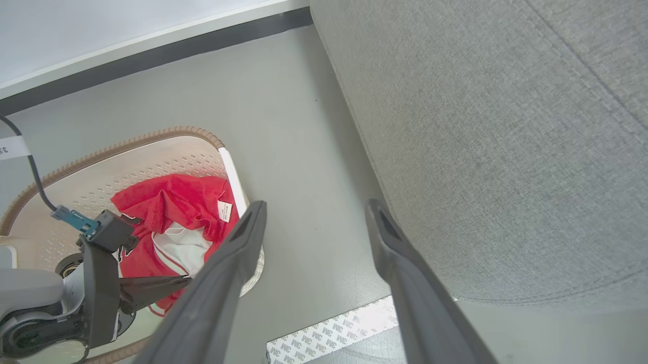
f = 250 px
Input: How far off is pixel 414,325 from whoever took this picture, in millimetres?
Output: Its depth is about 67 millimetres.
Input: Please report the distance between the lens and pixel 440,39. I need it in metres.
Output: Somewhere near 0.163 metres.
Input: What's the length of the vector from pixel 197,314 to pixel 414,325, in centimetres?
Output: roughly 5.9 centimetres
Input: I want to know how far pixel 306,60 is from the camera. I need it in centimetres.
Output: I'd say 53.2 centimetres.
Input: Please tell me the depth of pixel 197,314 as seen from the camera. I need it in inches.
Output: About 2.6 inches.
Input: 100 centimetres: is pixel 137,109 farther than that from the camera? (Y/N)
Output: N
